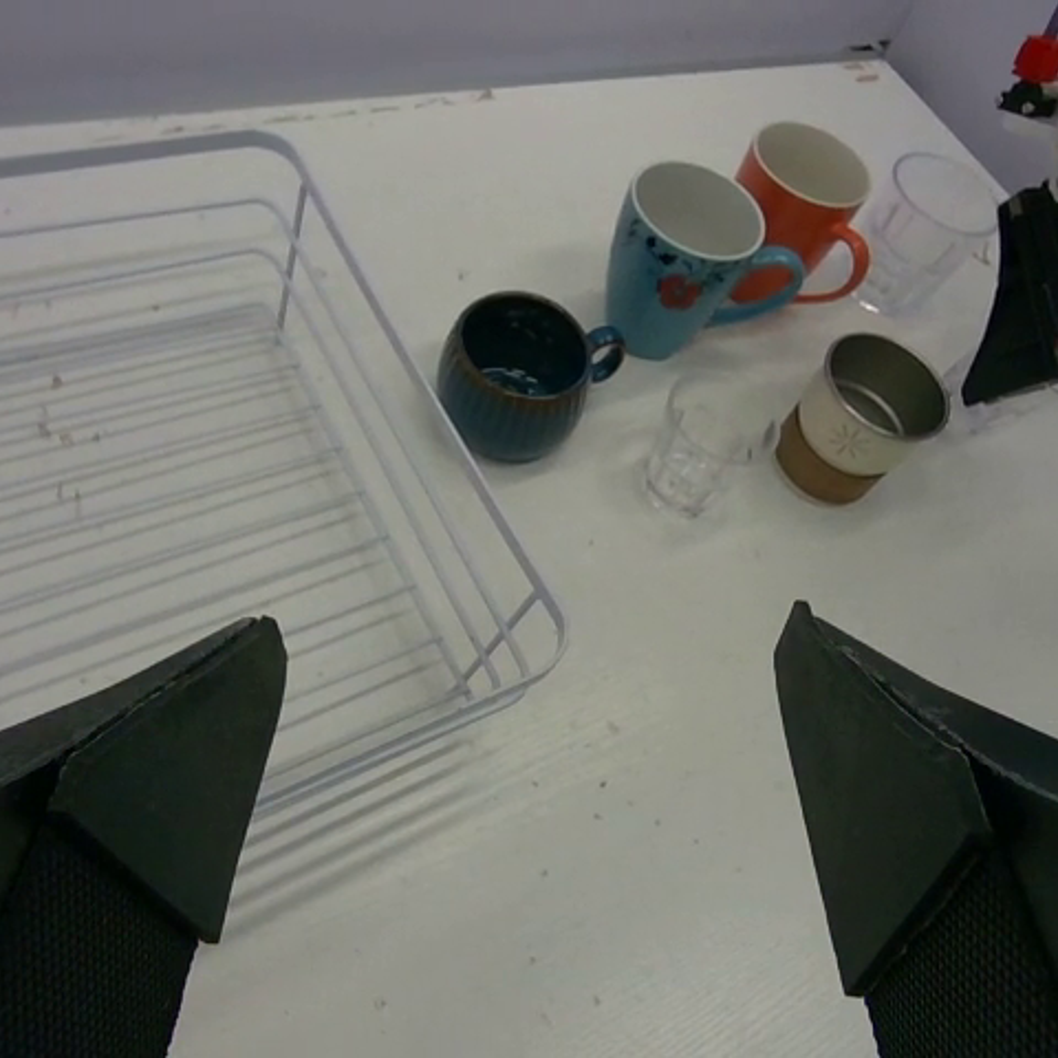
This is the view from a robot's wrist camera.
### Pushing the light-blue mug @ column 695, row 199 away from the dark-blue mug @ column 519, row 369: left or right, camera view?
right

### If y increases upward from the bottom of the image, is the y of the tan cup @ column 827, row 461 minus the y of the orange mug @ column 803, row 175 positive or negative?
negative

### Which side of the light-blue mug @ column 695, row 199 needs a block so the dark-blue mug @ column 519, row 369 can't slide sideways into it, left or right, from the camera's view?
left

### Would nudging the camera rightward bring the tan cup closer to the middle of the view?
yes

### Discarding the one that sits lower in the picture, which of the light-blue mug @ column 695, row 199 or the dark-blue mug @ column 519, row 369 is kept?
the light-blue mug

